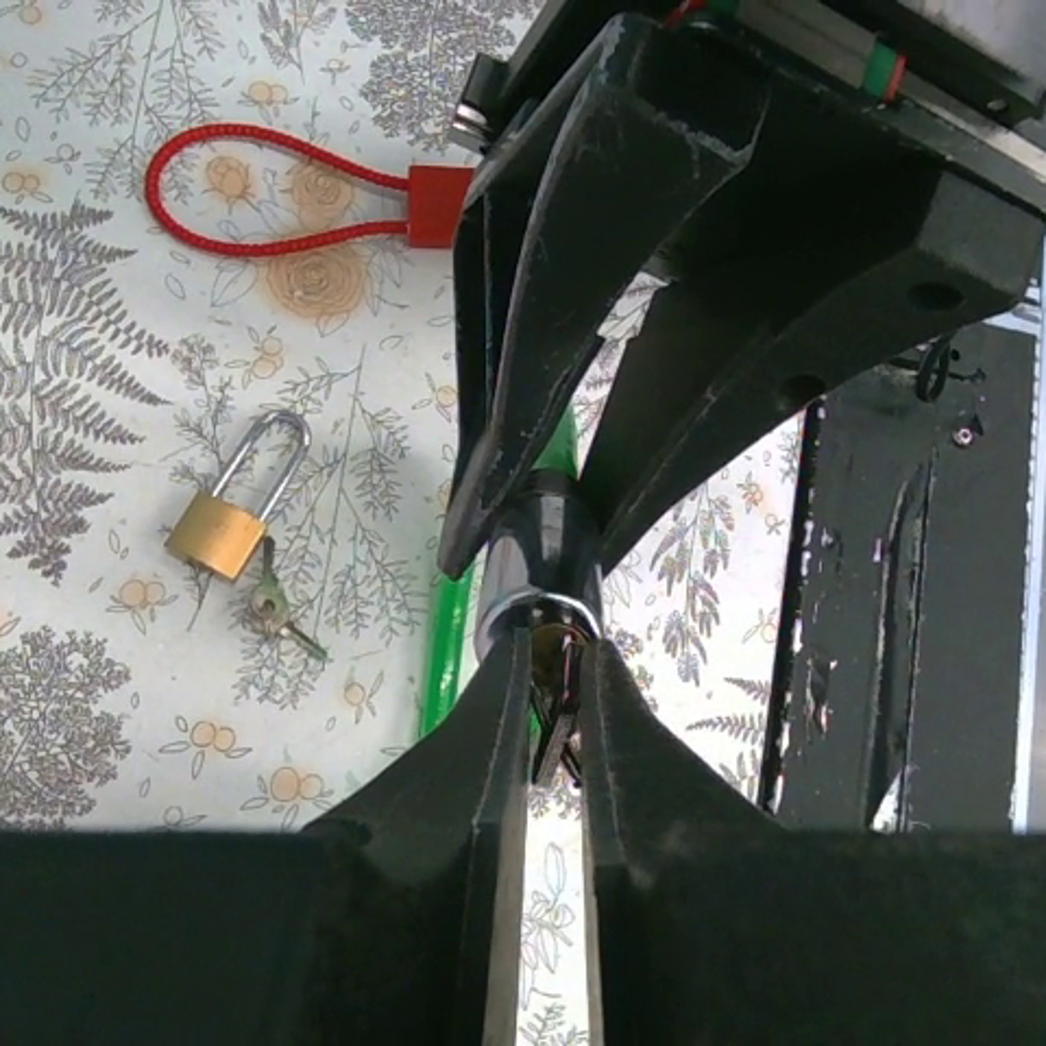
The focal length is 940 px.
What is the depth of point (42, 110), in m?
0.388
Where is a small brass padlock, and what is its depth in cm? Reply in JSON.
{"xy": [219, 532], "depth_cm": 36.1}
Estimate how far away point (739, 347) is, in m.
0.161
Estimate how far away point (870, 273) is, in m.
0.134
